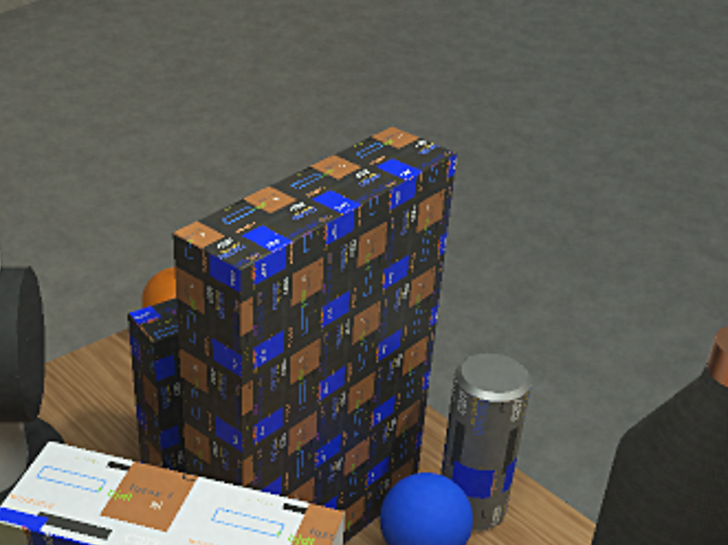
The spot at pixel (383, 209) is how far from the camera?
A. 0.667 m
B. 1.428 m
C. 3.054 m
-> A
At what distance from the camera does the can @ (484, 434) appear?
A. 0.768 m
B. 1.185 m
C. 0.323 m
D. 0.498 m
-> A
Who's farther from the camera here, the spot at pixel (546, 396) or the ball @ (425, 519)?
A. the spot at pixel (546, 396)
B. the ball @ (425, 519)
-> A
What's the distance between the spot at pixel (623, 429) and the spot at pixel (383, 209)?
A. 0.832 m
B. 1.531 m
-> B
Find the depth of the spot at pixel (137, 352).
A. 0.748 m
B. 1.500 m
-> A
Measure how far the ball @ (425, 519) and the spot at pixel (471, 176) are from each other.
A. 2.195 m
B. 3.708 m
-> A
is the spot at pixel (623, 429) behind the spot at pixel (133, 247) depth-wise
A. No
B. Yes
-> A
